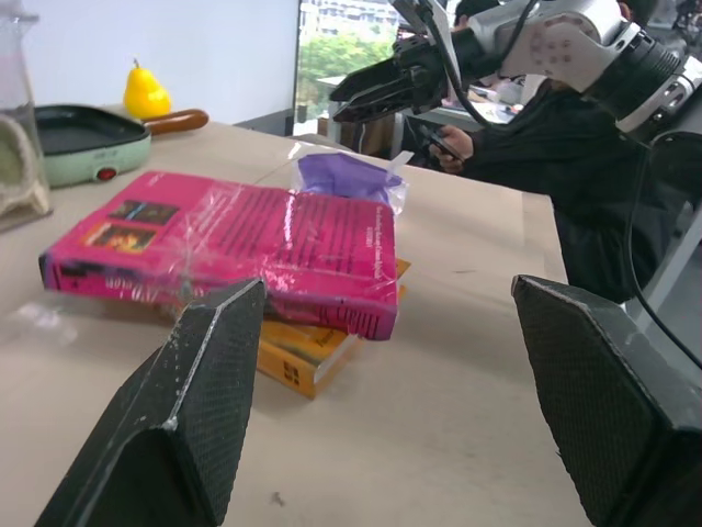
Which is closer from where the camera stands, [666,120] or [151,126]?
[666,120]

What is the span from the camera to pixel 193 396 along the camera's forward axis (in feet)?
0.203

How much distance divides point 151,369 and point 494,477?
9.00 inches

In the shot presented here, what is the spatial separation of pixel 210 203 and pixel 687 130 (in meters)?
0.371

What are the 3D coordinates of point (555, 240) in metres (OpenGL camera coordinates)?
(0.253, 0.030, -0.533)

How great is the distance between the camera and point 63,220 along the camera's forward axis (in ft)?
1.392

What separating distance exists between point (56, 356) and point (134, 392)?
0.263m

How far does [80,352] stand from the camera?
275mm

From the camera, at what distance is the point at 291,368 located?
272 millimetres

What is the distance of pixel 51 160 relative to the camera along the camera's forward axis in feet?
1.466

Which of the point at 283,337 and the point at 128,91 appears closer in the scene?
the point at 283,337

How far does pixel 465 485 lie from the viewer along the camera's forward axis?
230 mm

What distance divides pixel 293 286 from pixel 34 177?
0.292 m

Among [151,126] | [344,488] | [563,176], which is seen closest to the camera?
[344,488]

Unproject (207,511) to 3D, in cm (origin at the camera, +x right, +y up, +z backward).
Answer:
(-2.2, -3.8, -6.5)

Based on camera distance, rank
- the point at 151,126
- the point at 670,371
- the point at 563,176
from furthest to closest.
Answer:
the point at 563,176, the point at 151,126, the point at 670,371

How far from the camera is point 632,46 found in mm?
305

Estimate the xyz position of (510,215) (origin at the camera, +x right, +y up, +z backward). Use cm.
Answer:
(21.5, 6.7, -58.4)

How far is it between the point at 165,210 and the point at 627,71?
37.0 centimetres

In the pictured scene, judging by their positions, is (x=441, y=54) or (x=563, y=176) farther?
(x=563, y=176)

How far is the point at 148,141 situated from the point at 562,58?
0.473 meters

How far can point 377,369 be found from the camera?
0.302 m

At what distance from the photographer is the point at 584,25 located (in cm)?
30.3
